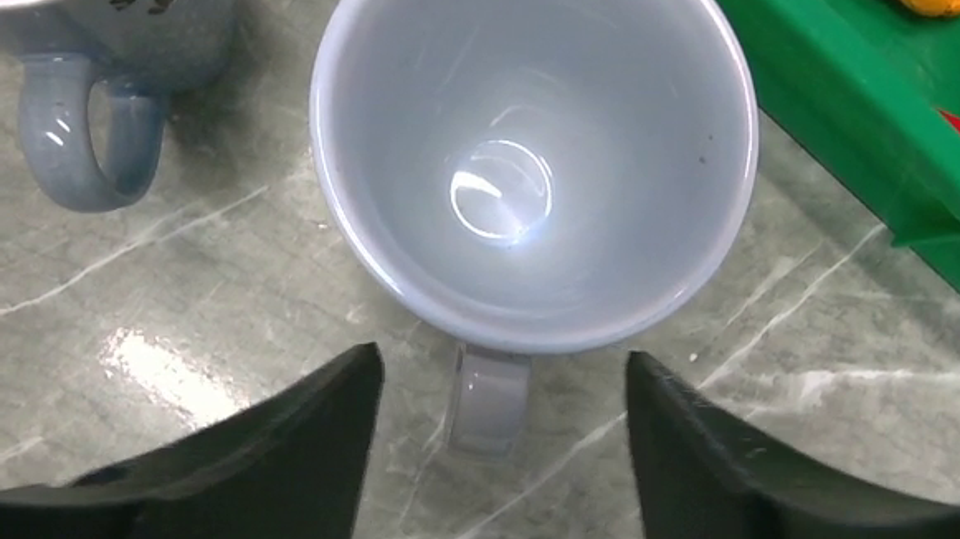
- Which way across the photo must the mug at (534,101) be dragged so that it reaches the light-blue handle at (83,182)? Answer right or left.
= left
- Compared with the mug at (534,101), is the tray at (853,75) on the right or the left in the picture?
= right
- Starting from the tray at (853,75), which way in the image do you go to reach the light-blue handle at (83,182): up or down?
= down
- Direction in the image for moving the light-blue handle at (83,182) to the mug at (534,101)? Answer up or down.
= up
